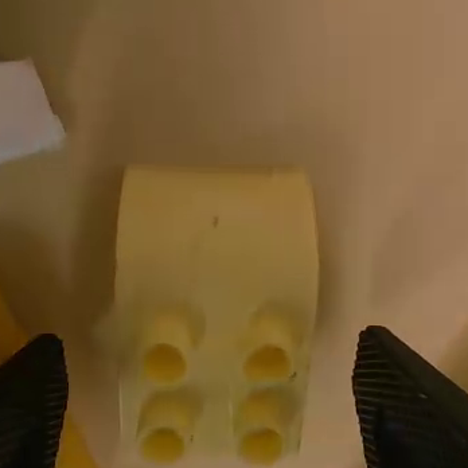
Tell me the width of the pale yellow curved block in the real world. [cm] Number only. 3.3
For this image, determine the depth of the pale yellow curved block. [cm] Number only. 8.2
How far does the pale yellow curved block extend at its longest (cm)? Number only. 4.9
